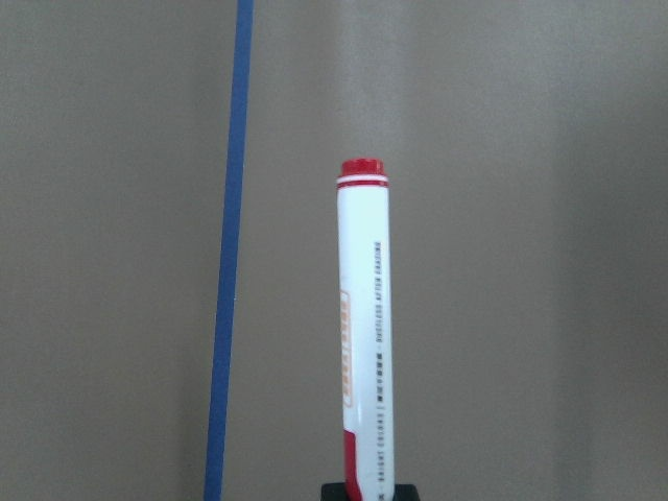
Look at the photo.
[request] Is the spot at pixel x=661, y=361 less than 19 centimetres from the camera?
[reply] no
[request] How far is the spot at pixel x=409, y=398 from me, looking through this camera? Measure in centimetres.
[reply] 28.5
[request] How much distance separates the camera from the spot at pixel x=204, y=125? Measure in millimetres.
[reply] 291
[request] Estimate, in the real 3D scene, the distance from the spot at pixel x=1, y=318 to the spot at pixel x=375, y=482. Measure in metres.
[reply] 0.259
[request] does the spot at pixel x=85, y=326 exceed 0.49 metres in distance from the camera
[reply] no
